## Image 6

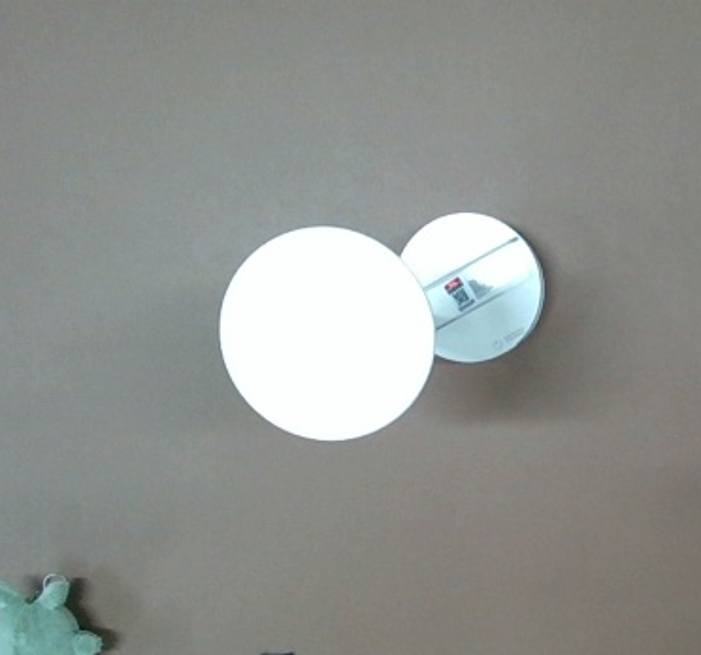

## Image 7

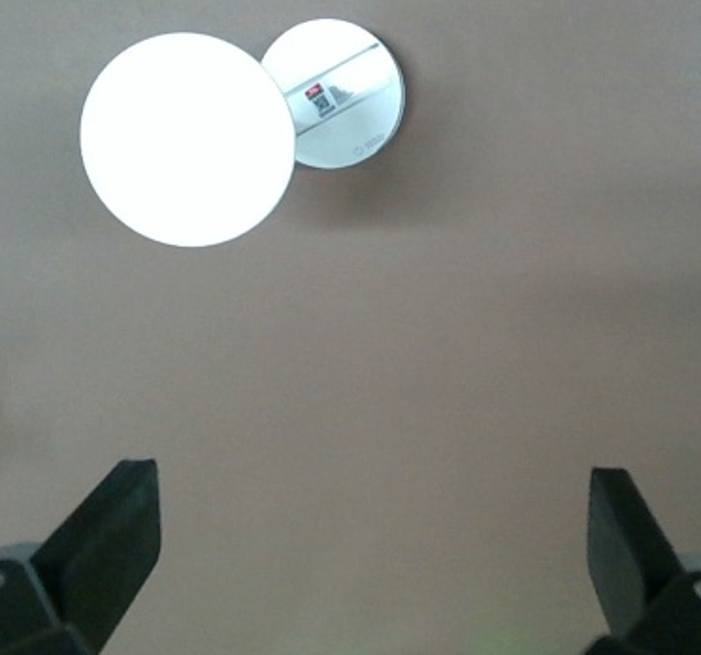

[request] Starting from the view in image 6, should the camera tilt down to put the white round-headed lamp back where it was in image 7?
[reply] yes
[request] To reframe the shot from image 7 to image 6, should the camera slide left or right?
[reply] left
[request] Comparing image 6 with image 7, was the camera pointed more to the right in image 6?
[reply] no
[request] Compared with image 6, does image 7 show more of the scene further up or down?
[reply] down
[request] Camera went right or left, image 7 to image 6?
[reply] left
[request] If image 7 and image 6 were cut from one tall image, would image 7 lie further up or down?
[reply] down
